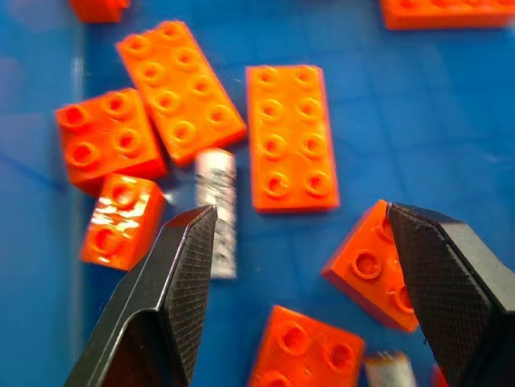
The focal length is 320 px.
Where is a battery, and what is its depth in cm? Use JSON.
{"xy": [215, 163], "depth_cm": 12.3}
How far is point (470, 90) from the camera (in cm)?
15.1
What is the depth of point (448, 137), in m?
0.14
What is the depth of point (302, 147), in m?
0.12
